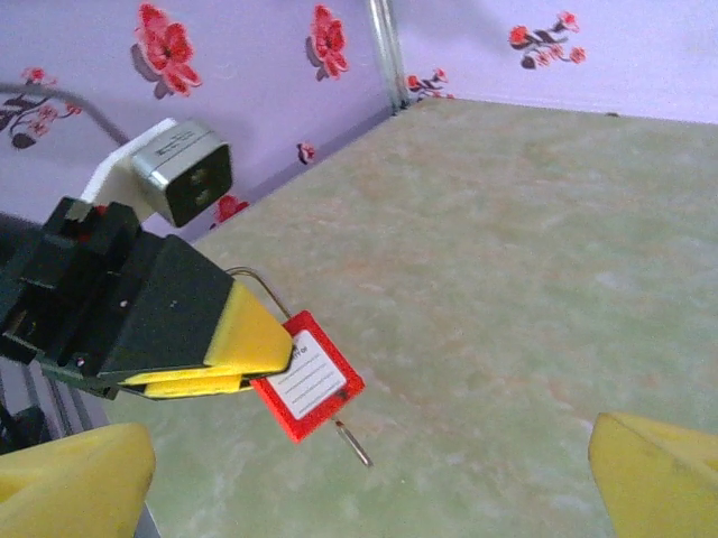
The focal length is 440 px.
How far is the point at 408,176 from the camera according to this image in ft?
2.02

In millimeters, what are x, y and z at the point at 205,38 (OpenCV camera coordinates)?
(-226, -335, 627)

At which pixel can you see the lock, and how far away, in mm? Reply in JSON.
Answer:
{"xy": [305, 380], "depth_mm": 188}

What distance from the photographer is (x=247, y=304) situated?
6.97 inches

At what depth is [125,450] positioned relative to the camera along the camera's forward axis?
0.275 ft

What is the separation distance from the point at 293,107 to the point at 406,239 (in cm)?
38.9

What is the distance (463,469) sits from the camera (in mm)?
294

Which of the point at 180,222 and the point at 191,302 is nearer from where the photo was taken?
the point at 191,302

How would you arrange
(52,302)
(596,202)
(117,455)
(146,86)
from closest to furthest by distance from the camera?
(117,455), (52,302), (596,202), (146,86)

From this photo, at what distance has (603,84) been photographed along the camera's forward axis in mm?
590

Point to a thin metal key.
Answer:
[355,444]

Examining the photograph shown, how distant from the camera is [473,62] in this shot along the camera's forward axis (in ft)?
2.35

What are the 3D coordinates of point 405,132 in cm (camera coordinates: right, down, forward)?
(7.3, -23.0, 73.1)

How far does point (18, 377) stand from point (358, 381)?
0.50 meters

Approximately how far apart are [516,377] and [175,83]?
596 millimetres

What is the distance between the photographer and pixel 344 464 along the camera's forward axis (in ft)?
1.04

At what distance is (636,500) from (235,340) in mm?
137

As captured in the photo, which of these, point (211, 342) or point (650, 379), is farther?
point (650, 379)

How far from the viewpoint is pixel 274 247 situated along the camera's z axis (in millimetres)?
565
